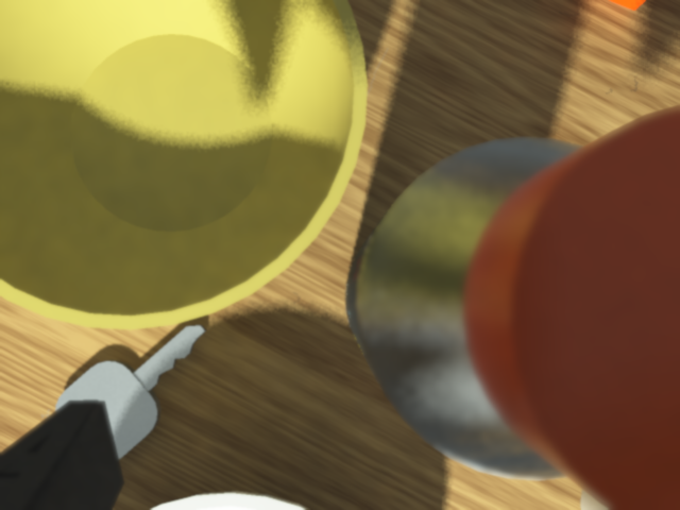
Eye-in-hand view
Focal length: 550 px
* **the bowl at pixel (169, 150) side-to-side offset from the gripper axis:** Left 59mm.
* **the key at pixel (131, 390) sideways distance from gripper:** Left 68mm.
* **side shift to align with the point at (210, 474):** Left 47mm.
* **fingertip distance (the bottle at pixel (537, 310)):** 58mm.
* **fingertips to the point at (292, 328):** 72mm.
